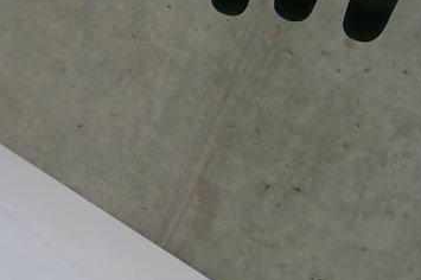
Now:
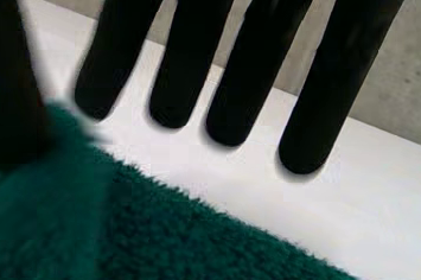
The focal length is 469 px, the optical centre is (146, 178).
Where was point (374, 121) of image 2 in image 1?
[218, 279]
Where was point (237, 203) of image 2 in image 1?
out of view
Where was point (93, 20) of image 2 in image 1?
[17, 158]
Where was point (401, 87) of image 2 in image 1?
[237, 257]
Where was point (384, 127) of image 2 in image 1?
out of view
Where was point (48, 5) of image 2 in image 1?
out of view
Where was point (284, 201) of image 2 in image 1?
out of view
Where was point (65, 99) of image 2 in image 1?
out of view
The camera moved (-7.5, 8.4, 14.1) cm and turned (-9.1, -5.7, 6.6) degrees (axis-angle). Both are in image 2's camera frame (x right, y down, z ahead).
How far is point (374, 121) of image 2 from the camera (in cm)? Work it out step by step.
In image 1: (218, 279)
Lens distortion: small
Without the rotation = (218, 279) rotated by (9.1, 5.7, -6.6) degrees = (272, 193)
Disparity in x = 272 - 374 = -102 px
Pixels from centre = 272 - 146 = 126 px
Depth = (focal length * move right - pixels from centre * move ahead) / disparity = (469 * (-7.5) - 126 * 14.1) / (-102) = (-3517.5 - 1776.6) / (-102) = -5294.1 / (-102) = 51.9 cm
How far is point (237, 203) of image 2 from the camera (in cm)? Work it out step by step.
In image 1: out of view, so can't triangulate
Depth by eye ≈ 24.7 cm
